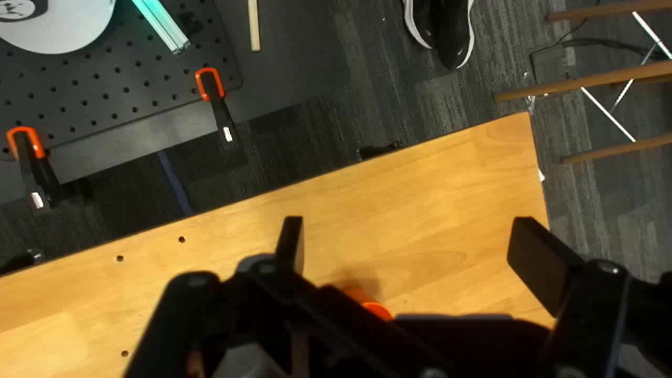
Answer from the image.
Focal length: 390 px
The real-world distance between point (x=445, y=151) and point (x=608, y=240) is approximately 1.57 m.
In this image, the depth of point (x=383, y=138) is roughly 1.44 m.
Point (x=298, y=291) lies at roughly 0.10 m from the camera.
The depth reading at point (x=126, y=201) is 1.27 m.
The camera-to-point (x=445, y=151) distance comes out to 0.60 m.
